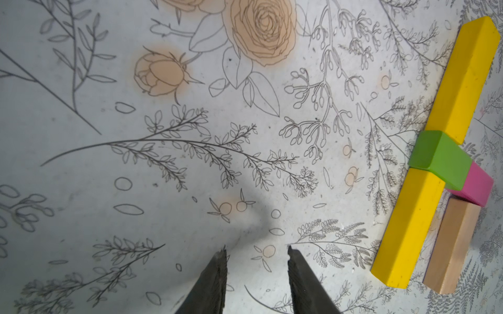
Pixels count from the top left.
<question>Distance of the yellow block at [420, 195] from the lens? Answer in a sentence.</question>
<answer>From the viewpoint of this photo, the yellow block at [420, 195] is 5.4 inches away.</answer>
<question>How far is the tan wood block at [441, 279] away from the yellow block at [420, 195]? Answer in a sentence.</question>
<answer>Taking depth into account, the tan wood block at [441, 279] and the yellow block at [420, 195] are 4.4 inches apart.</answer>
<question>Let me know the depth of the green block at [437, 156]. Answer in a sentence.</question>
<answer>Relative to the camera, the green block at [437, 156] sits at a depth of 5.4 inches.</answer>
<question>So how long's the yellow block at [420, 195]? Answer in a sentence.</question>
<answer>The span of the yellow block at [420, 195] along its longest direction is 3.5 inches.</answer>
